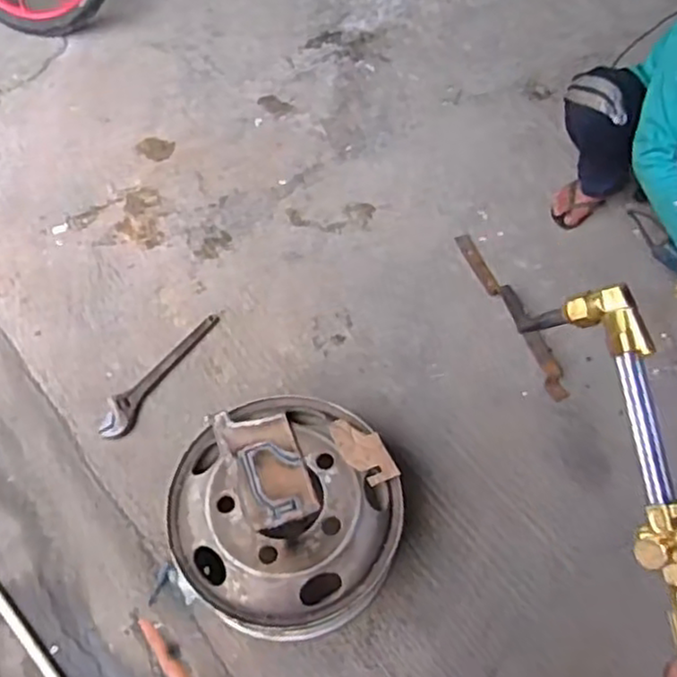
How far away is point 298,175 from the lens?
2031 mm

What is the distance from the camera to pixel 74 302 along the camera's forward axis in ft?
5.928

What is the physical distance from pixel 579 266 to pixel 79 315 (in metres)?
1.308

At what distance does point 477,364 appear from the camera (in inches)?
67.37

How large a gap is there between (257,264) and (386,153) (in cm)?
53.0

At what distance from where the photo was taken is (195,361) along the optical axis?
1736 mm

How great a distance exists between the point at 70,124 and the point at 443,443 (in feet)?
4.945

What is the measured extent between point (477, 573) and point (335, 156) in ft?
4.019

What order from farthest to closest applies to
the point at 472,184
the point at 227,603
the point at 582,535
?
the point at 472,184
the point at 582,535
the point at 227,603

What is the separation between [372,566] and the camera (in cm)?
130.5

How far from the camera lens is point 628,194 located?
1.838m

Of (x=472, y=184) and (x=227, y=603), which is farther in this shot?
(x=472, y=184)

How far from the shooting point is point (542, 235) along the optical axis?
76.60 inches

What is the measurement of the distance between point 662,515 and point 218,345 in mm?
1375

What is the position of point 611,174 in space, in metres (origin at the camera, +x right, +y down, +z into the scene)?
(0.665, -0.401, 1.730)

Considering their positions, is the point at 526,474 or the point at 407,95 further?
the point at 407,95

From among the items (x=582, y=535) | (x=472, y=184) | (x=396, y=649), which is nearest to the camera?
(x=396, y=649)

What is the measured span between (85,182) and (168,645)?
4.338 ft

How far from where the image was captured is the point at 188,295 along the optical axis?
1.840 meters

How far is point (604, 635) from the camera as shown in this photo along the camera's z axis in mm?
1437

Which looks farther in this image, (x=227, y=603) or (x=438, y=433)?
(x=438, y=433)

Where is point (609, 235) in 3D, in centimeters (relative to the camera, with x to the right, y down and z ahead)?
(70.8, -27.0, 185.4)

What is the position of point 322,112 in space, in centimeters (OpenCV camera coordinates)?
(-4.8, -69.9, 219.1)
